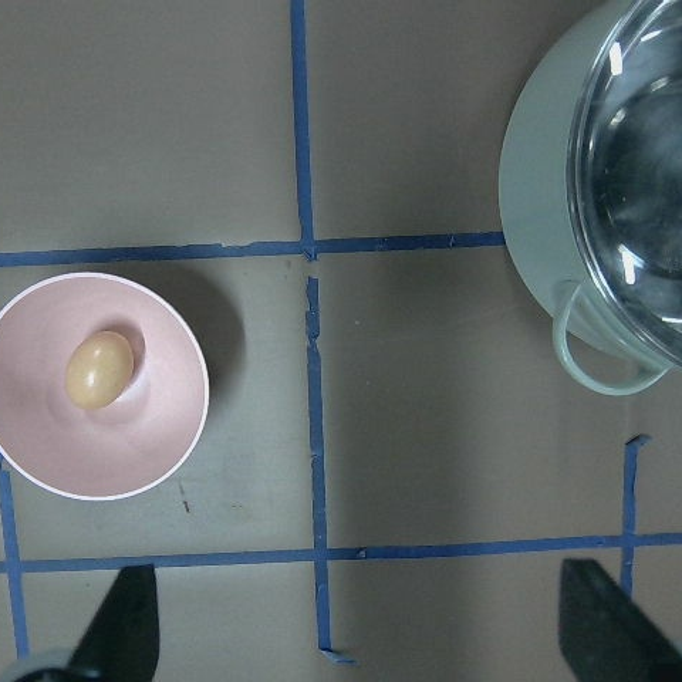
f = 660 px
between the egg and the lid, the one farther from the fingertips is the lid.
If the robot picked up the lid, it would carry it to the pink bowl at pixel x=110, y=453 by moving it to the left in the frame.
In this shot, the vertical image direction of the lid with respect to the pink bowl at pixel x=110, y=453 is up.
